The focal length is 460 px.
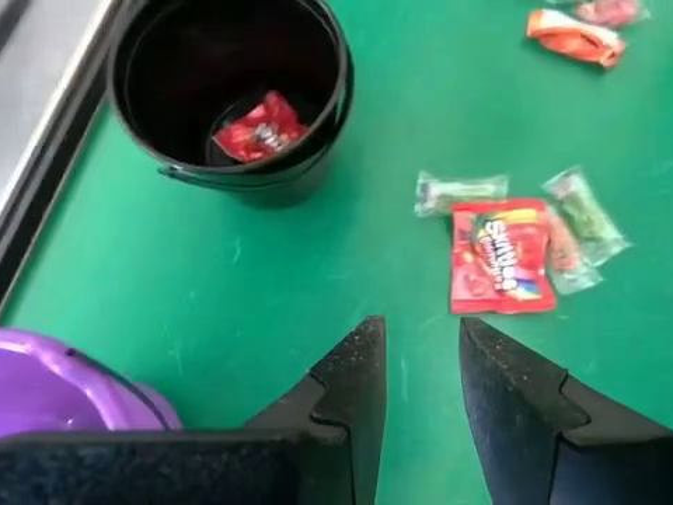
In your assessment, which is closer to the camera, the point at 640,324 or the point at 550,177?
the point at 640,324

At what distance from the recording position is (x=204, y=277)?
373mm

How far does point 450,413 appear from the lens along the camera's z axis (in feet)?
1.075

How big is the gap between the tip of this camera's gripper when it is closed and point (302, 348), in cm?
25.3

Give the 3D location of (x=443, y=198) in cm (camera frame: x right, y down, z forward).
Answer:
(8.8, -4.4, 36.6)

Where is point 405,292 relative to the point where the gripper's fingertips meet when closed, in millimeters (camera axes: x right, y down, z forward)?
(34, 11, 246)

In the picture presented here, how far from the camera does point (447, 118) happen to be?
15.22 inches

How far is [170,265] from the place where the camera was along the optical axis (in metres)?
0.378

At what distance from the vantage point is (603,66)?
0.384 meters

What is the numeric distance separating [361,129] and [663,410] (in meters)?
0.324

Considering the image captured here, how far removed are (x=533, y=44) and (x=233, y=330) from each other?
36.1cm

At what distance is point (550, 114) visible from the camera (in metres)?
0.378

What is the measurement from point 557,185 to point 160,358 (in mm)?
343

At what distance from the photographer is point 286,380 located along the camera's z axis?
346 mm

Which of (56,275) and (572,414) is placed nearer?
(572,414)

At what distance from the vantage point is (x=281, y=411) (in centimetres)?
6.3

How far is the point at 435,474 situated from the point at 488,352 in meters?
0.279

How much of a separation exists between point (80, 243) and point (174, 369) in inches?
5.24

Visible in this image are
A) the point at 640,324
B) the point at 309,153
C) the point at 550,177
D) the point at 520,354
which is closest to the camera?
the point at 520,354

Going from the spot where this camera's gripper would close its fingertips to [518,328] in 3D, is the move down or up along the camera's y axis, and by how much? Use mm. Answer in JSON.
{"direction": "down", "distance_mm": 39}

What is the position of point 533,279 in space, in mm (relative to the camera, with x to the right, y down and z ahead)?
(149, 21, 330)

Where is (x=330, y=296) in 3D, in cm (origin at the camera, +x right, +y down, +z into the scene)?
(-0.4, 3.5, 35.9)

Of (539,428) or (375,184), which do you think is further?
(375,184)

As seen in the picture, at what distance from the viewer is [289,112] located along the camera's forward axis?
0.388 m

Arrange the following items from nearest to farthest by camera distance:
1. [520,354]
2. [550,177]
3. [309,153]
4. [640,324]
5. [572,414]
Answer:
[572,414] → [520,354] → [309,153] → [640,324] → [550,177]

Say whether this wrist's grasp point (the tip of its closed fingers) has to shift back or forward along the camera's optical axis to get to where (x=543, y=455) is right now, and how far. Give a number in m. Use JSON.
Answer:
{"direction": "back", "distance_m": 0.047}

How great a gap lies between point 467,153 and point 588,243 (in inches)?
4.81
